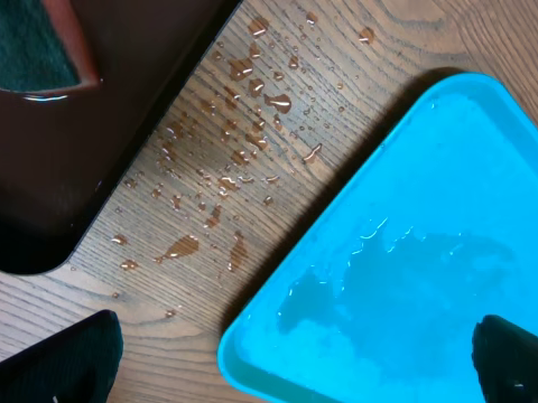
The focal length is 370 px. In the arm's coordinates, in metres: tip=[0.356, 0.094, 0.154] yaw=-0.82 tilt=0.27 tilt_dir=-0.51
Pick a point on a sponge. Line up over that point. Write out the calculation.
Sponge: at (21, 45)
Going straight down, the gripper lands at: (234, 166)
Offset right in the picture ≈ -0.095 m
Offset up in the picture ≈ 0.072 m
Picture right, in the arm's axes = (cos(yaw), sin(yaw)) = (cos(-0.82), sin(-0.82)) = (0.682, -0.731)
Picture up, in the arm's axes = (-sin(yaw), cos(yaw)) = (0.731, 0.682)
Move = offset right · picture right + offset up · picture up = -0.095 · (0.682, -0.731) + 0.072 · (0.731, 0.682) = (-0.012, 0.119) m
New position = tip + move = (0.356, 0.094) + (-0.012, 0.119) = (0.344, 0.213) m
Distance to move = √((-0.012)² + 0.119²) = 0.120 m
Lined up before moving (within 0.02 m)? 0.120 ≥ 0.02, so no
